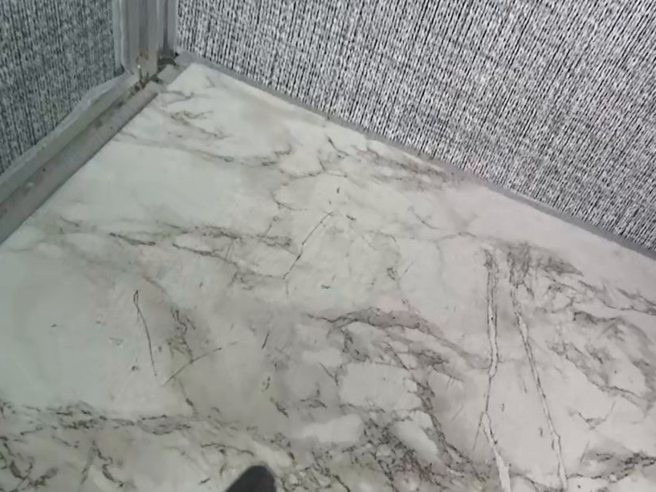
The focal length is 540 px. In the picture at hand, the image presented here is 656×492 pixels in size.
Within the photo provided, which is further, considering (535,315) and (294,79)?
(294,79)

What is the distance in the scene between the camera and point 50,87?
52.7 cm

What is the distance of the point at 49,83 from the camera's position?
1.721 ft

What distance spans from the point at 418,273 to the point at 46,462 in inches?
10.49

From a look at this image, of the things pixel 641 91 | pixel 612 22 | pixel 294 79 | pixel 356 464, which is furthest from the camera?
pixel 294 79

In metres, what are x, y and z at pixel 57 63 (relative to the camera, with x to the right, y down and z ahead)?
(-0.219, -0.148, 0.521)

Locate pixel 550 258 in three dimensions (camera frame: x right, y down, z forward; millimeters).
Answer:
(224, 13, 508)

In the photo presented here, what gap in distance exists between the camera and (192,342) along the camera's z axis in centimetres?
40.2

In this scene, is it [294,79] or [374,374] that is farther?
[294,79]

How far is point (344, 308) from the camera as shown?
1.430ft

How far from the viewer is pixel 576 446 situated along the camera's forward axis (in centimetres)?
39.8

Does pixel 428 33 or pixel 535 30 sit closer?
pixel 535 30

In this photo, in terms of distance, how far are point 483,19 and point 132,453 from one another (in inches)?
16.44

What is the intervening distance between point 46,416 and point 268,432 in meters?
0.12

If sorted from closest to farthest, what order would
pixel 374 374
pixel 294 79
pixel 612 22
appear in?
pixel 374 374 → pixel 612 22 → pixel 294 79

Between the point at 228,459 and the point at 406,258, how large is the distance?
0.654 feet

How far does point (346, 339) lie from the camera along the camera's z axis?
42.0cm

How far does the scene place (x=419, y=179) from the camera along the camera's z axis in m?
0.54

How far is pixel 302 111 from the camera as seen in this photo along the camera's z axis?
55.9cm

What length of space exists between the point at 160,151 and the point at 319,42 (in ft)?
0.60

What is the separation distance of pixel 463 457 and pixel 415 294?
127 millimetres

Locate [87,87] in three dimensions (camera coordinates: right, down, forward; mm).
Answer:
(-216, -144, 576)

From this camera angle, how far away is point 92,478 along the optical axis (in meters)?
0.35
